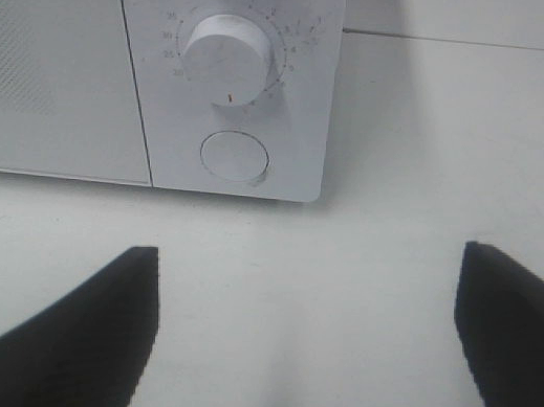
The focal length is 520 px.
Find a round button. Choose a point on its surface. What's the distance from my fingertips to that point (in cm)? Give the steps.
Where the fingertips would meet: at (310, 282), depth: about 12.0 cm
Round button: at (235, 154), depth: about 27.0 cm
Ahead = object depth - fingertip depth = 27.0 - 12.0 = 15.0 cm
Right of the fingertips: about -3.9 cm
Down from the fingertips: about -2.7 cm
Total distance = sqrt(ahead^2 + right^2 + down^2) = sqrt(15.0^2 + (-3.9)^2 + (-2.7)^2) = 15.7 cm
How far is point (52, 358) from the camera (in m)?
0.07
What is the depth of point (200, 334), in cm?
24.3
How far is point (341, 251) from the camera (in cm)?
28.8
